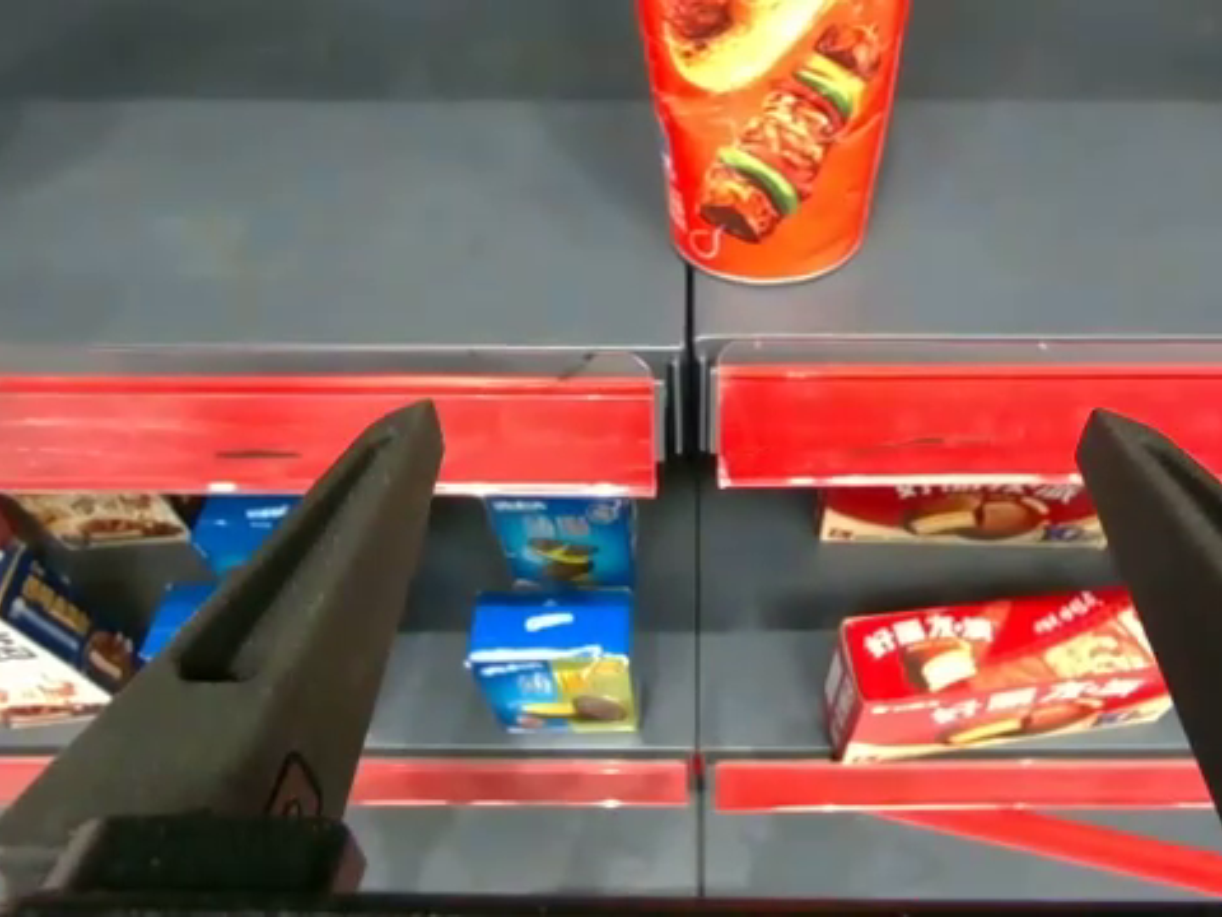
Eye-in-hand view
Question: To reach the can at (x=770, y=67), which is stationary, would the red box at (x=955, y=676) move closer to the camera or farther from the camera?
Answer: closer

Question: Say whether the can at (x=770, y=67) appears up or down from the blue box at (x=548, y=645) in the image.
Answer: up

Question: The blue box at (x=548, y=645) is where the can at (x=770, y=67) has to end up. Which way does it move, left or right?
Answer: left

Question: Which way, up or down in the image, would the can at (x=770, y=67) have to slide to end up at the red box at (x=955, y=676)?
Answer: down

